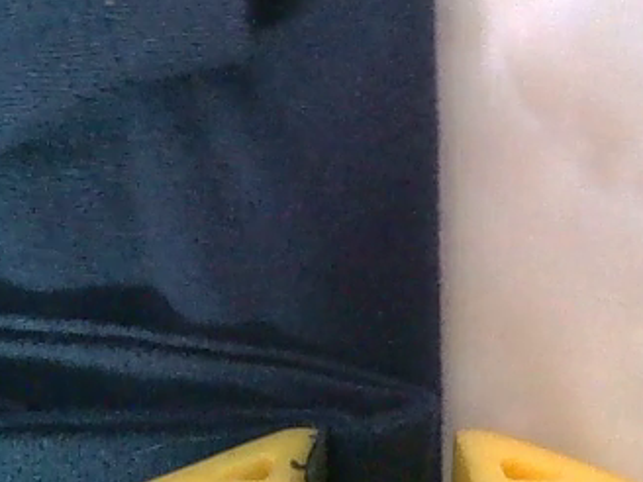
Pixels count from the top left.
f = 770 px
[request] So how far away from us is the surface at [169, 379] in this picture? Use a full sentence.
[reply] The surface at [169, 379] lies at roughly 0.103m from the camera.
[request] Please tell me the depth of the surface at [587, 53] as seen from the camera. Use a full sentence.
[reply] The depth of the surface at [587, 53] is 0.088m.
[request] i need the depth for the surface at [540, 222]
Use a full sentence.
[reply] The distance from the camera to the surface at [540, 222] comes out to 0.092m.
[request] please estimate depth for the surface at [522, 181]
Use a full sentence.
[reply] The surface at [522, 181] is at a depth of 0.093m.
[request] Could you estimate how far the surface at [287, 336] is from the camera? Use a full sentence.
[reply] The estimated depth of the surface at [287, 336] from the camera is 0.099m.
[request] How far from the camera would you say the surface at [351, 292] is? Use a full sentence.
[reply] Judging by eye, the surface at [351, 292] is 0.097m from the camera.
